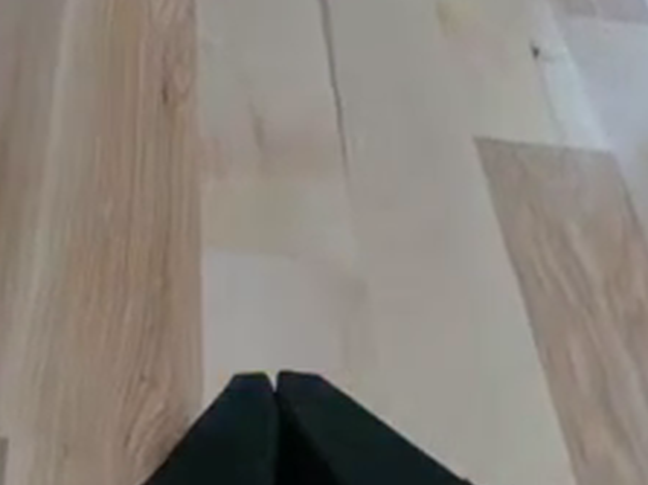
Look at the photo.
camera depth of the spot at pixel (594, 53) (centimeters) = 35.7
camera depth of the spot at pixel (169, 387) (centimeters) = 22.0
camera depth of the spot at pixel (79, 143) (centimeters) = 26.6
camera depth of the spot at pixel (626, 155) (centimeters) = 32.1
